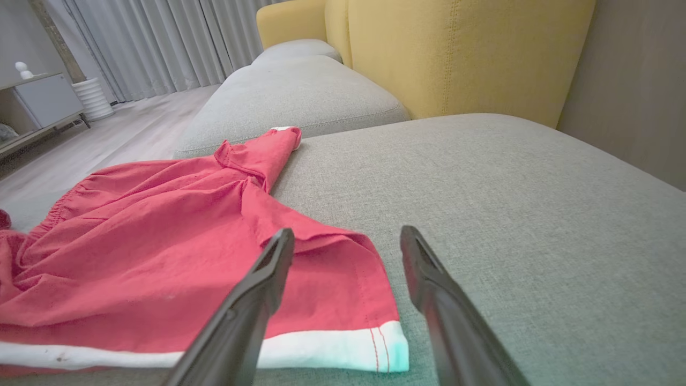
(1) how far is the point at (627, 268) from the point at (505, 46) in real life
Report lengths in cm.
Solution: 46.8 centimeters
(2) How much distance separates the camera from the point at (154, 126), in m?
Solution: 2.030 meters
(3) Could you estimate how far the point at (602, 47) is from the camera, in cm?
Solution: 47.4 centimeters
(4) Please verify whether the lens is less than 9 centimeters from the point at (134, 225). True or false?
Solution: false
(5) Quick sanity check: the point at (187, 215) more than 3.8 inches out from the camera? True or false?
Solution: true
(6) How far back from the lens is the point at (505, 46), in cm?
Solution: 46.5 centimeters
